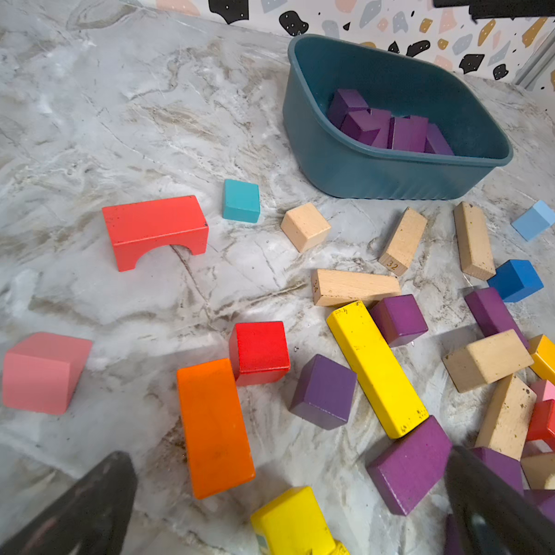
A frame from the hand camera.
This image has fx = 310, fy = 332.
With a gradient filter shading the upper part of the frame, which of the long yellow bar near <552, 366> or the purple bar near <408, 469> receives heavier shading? The long yellow bar.
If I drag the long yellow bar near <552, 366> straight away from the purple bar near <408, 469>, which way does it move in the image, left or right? Right.
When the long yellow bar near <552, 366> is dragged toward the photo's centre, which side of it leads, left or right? Left.
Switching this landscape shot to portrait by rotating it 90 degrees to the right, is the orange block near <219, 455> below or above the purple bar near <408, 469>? Above.
